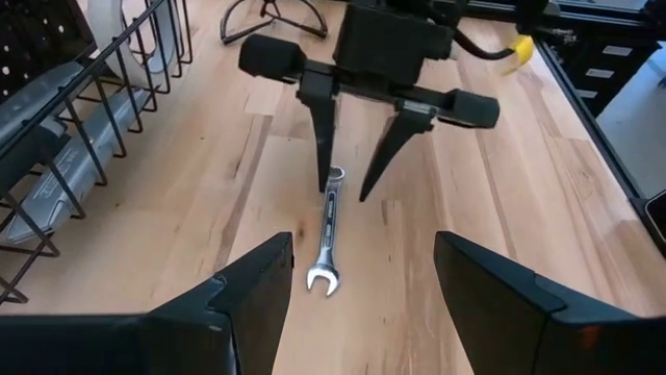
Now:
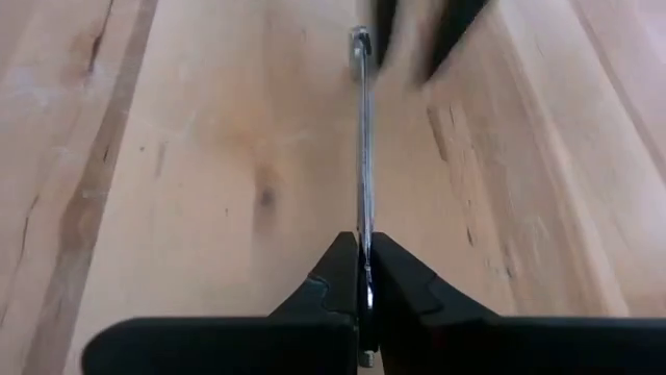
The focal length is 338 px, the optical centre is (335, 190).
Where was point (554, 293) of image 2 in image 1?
[427, 288]
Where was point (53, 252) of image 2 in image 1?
[218, 244]
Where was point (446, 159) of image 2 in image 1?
[386, 225]
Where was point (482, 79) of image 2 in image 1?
[414, 189]
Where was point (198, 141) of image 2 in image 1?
[275, 208]
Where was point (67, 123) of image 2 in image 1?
[225, 196]
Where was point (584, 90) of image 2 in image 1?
[473, 197]
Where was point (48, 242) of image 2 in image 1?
[217, 240]
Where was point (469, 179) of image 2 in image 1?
[396, 235]
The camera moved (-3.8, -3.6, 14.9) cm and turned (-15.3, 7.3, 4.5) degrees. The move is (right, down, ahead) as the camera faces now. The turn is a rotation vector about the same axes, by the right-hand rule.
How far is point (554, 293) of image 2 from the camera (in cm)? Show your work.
Same point in image 1: (427, 288)
Lens distortion: small
Corrected for the turn = (427, 288) rotated by (15.3, -7.3, -4.5) degrees = (383, 188)
Disparity in x = 383 - 554 = -171 px
Pixels from centre = 383 - 335 = 48 px
Depth = (focal length × move right - pixels from centre × move ahead) / disparity = (338 × (-3.8) - 48 × 14.9) / (-171) = (-1284.4 - 715.2) / (-171) = -1999.6 / (-171) = 11.7 cm
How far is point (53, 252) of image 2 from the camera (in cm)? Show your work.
Same point in image 1: (218, 244)
Lens distortion: small
Corrected for the turn = (218, 244) rotated by (15.3, -7.3, -4.5) degrees = (170, 165)
Disparity in x = 170 - 53 = 117 px
Pixels from centre = 170 - 335 = -165 px
Depth = (focal length × move right - pixels from centre × move ahead) / disparity = (338 × (-3.8) - (-165) × 14.9) / 117 = (-1284.4 - (-2458.5)) / 117 = 1174.1 / 117 = 10.0 cm
